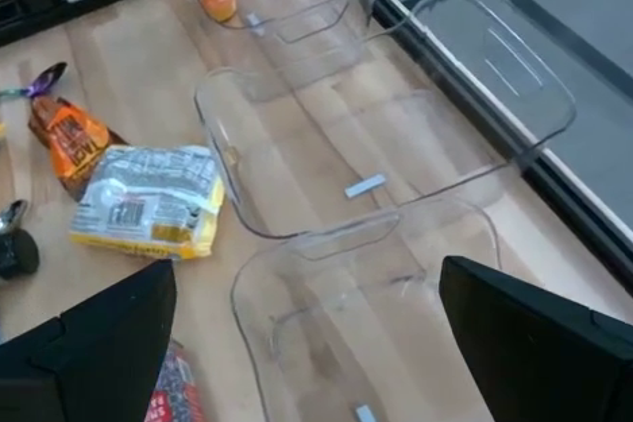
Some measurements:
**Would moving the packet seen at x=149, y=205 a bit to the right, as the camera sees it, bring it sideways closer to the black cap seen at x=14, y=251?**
No

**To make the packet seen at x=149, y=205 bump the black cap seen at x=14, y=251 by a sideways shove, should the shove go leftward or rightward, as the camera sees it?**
Leftward

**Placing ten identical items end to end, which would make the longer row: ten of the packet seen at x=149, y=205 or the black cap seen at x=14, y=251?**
The packet

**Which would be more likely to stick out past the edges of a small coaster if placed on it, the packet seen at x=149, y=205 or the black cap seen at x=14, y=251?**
The packet

